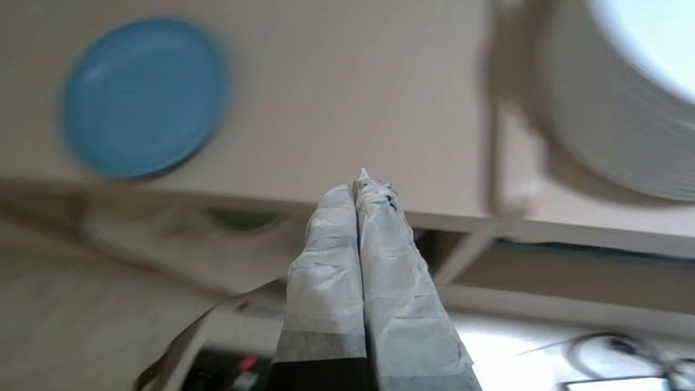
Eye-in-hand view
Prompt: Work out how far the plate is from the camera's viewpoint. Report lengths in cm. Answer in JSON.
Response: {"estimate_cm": 46.9}

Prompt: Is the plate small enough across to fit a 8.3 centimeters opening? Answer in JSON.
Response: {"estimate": false}

